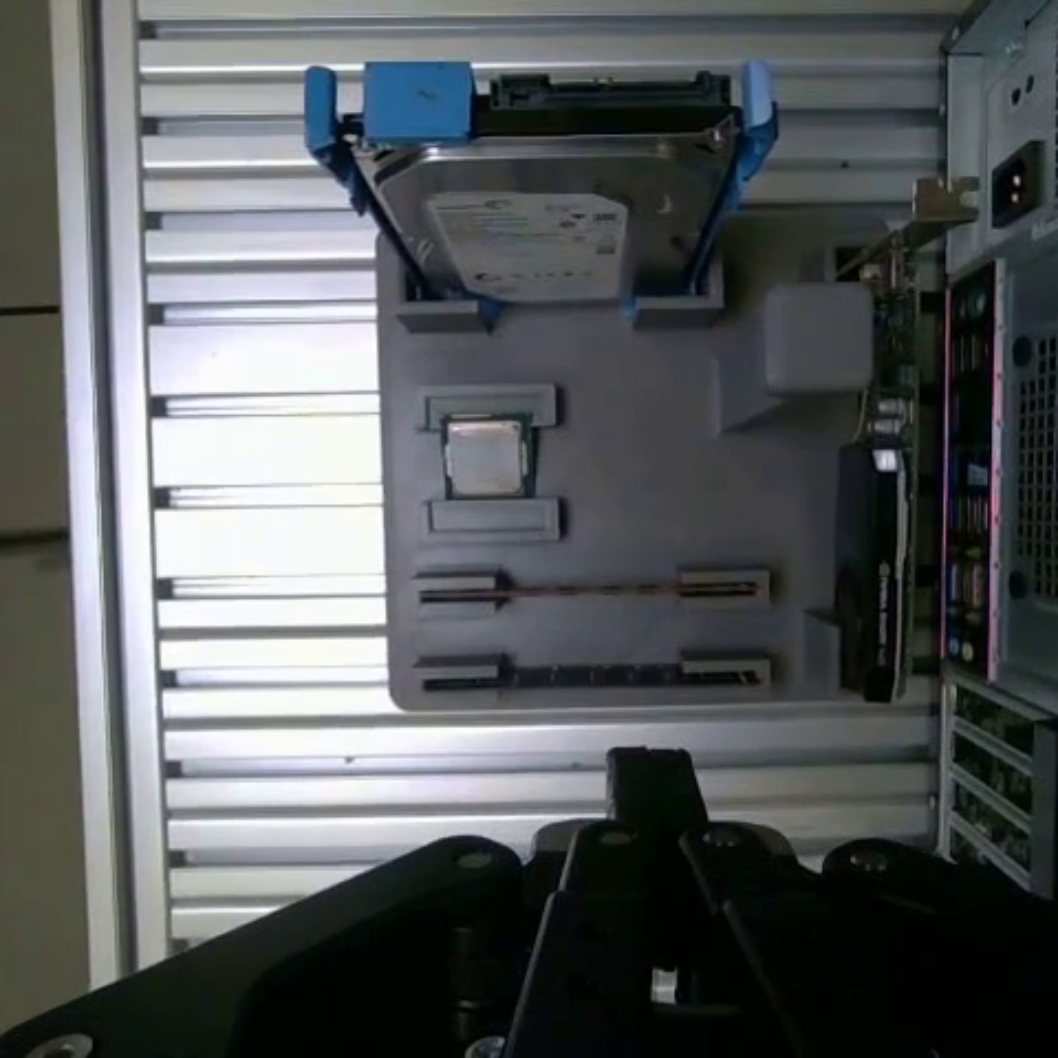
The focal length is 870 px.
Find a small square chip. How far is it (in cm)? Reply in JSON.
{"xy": [481, 461], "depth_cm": 35.8}
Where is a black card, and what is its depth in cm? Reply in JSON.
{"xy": [873, 583], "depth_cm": 30.1}
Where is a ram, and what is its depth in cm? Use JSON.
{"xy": [591, 668], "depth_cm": 36.9}
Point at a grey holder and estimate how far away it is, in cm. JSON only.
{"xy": [609, 508], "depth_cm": 36.7}
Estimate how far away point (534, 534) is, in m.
0.358
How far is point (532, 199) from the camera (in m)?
0.249
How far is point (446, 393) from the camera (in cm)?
35.5
